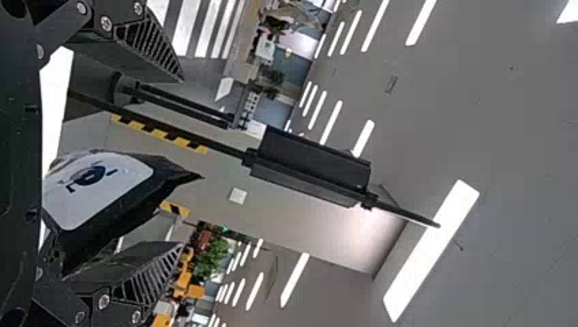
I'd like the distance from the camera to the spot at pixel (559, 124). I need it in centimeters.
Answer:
163.7 cm
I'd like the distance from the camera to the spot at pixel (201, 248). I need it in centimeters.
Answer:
707.1 cm
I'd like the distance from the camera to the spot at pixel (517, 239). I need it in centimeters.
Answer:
163.0 cm
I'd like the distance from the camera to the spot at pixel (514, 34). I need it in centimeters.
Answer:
219.3 cm
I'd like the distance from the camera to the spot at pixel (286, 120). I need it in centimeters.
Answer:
895.7 cm
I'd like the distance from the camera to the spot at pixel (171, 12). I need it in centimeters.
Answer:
259.8 cm
